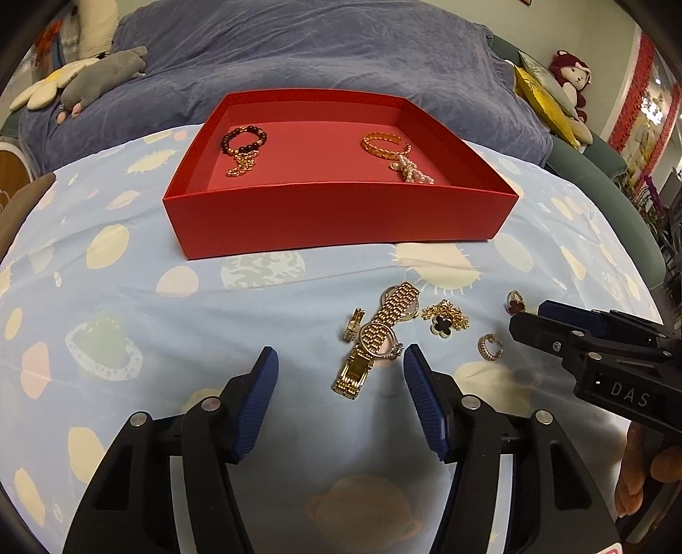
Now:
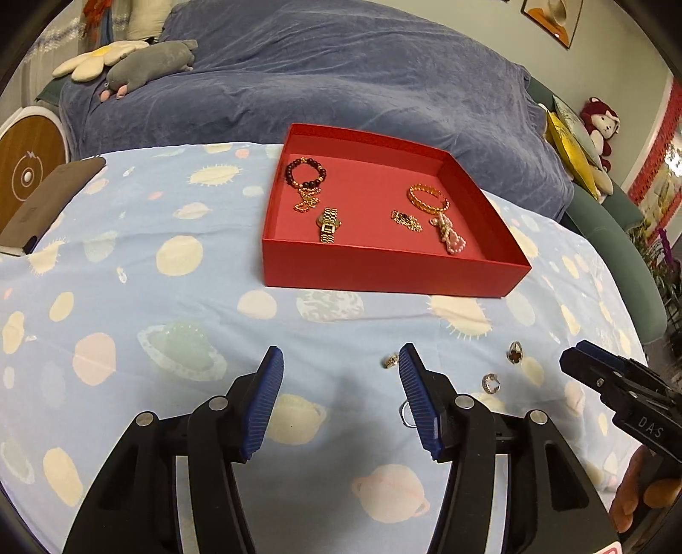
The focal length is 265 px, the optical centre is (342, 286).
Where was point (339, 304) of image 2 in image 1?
[273, 267]
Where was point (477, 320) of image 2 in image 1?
[460, 267]
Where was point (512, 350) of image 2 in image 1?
[512, 301]
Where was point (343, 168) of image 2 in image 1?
[286, 130]
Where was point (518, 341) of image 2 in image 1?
[517, 290]
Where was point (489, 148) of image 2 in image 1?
[457, 104]
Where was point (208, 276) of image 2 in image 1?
[130, 262]
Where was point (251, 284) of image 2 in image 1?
[173, 261]
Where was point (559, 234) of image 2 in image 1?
[544, 177]
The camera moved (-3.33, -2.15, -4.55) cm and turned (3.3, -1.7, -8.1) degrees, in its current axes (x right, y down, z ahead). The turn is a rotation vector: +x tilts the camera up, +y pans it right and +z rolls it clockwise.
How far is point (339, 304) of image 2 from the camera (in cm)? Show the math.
Same point in image 1: (273, 267)
Lens distortion: small
With the camera's turn undone = (273, 267) rotated by (-3.3, 1.7, 8.1) degrees = (284, 273)
Shift in x = 284 - 339 = -55 px
Pixels from centre = 284 - 342 = -58 px
Depth = (focal length × move right - pixels from centre × move ahead) / shift = (265 × (-3.33) - (-58) × (-4.55)) / (-55) = (-882.45 - 263.9) / (-55) = -1146.35 / (-55) = 20.8 cm
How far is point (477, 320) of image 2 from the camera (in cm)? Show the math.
Same point in image 1: (460, 267)
Lens distortion: too large to triangulate
Depth by eye ≈ 22.1 cm
